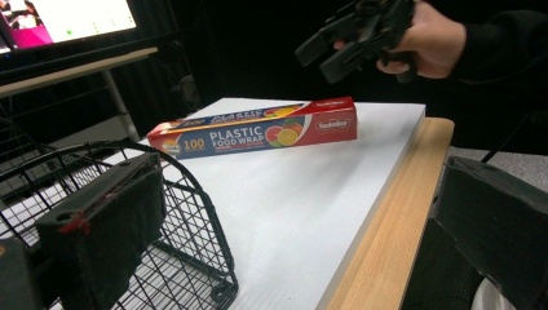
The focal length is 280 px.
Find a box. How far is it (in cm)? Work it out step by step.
Location: (259, 129)
Endpoints: (250, 109), (255, 150)
Apparent size = √((255 − 250)² + (150 − 109)²) = 41 px
Actual size ≈ 6.9 cm
Distance = focal length × actual size ÷ apparent size = 280 × 6.9 ÷ 41 = 47.1 cm
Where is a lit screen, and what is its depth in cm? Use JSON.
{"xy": [71, 16], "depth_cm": 150.2}
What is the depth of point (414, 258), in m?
0.249
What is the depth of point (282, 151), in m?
0.444
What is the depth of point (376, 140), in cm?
42.3
